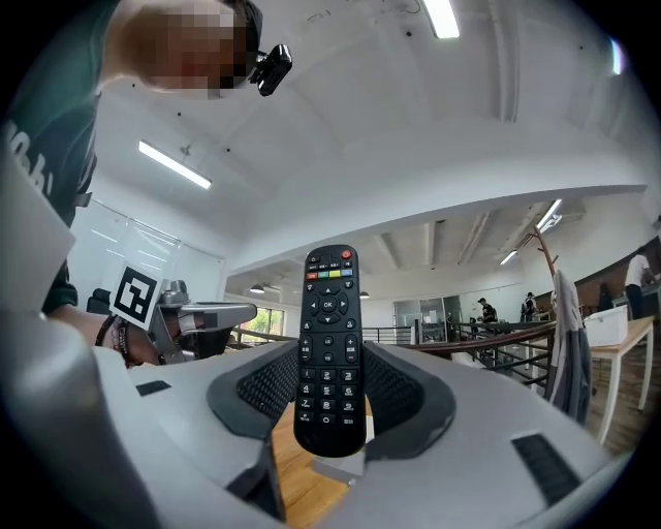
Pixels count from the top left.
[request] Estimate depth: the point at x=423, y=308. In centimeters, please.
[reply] About 621 cm.
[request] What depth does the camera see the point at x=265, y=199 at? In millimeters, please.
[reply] I'd estimate 3100 mm.
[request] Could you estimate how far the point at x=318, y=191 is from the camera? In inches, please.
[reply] 87 in, roughly.
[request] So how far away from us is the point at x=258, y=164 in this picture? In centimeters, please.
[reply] Estimated at 238 cm.
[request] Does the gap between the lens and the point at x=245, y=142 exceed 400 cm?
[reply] No.
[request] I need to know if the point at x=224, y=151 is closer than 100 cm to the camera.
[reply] No.
